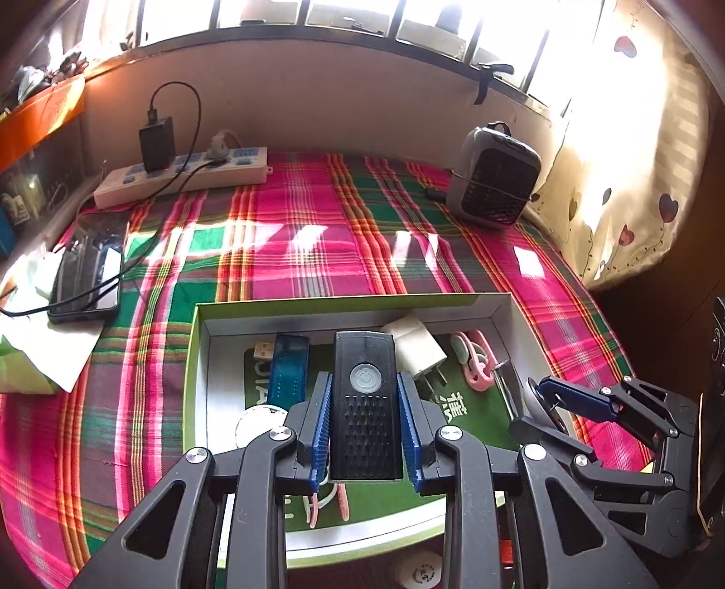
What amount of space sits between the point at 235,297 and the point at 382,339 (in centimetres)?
13.3

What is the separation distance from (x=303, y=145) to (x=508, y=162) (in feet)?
1.03

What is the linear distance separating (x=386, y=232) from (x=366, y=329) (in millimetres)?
137

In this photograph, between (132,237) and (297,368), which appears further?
(132,237)

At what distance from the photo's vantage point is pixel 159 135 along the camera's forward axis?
0.745ft

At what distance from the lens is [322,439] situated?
0.276 feet

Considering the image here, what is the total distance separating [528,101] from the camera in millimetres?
361

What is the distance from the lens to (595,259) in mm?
422

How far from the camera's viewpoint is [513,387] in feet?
0.54

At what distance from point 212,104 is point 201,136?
0.188ft

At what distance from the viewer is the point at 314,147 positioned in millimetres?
405

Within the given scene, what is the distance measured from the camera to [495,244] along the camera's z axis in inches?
13.35

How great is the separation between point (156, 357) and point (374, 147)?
0.45 m

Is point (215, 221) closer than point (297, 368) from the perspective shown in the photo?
No

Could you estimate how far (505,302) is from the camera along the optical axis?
0.729 ft

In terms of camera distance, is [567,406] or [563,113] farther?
[563,113]

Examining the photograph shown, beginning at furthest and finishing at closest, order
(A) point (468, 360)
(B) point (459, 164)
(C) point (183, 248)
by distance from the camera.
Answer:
1. (B) point (459, 164)
2. (C) point (183, 248)
3. (A) point (468, 360)

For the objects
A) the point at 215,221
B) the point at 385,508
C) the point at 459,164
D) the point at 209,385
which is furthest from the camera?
the point at 459,164

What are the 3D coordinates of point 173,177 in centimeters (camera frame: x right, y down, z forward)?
(-22.9, -15.9, 25.6)

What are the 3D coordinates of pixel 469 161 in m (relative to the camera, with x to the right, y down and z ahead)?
(0.133, -0.180, 0.292)

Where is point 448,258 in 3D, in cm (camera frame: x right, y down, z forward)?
(9.5, -5.3, 29.0)

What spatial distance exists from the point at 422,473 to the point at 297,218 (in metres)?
0.27

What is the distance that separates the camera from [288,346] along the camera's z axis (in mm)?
168
